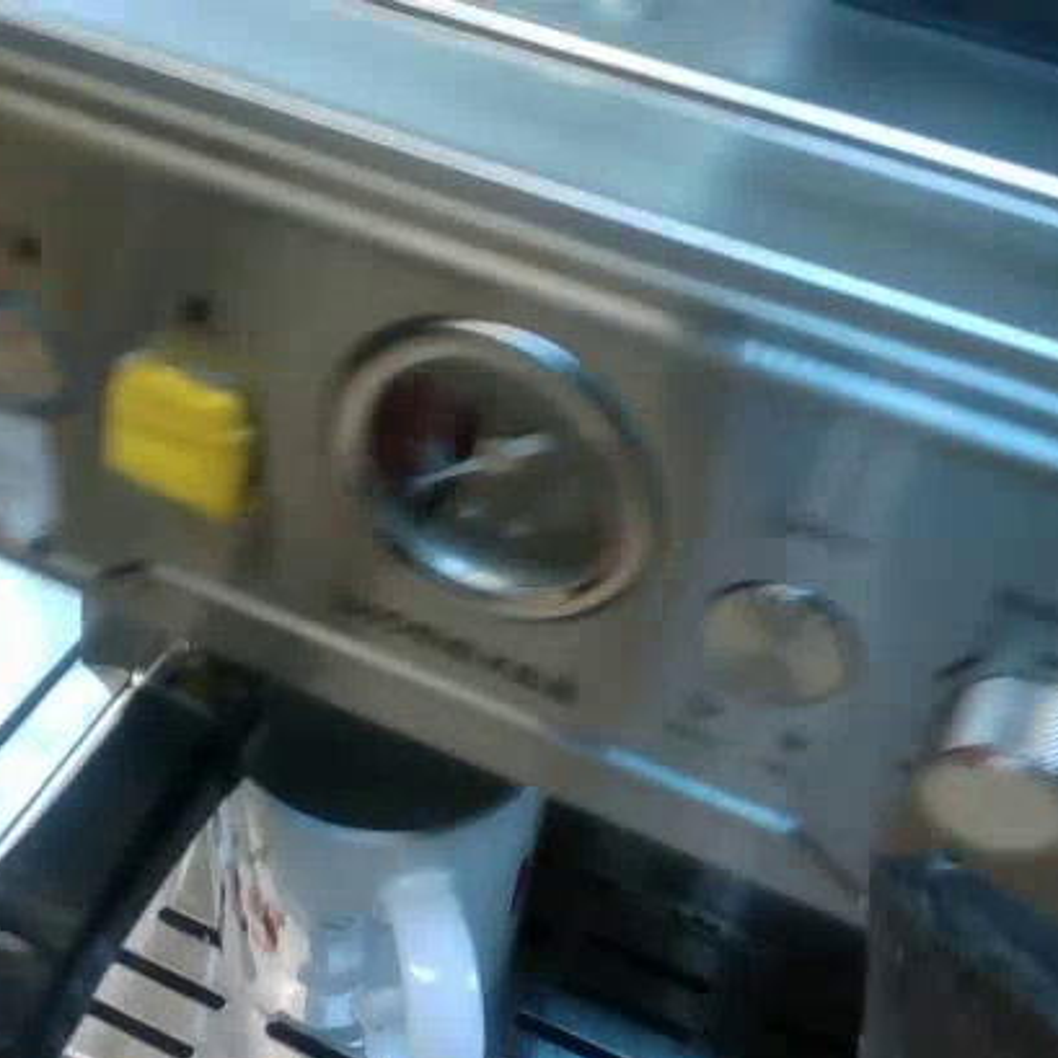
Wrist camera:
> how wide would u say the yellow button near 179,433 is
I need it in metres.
About 0.02 metres.
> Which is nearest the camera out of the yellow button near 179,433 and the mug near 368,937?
The yellow button.
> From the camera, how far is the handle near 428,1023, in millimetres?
About 335 millimetres.
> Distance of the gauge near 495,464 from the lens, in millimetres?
About 209 millimetres.
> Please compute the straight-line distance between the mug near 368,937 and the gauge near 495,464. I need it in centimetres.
About 17 centimetres.
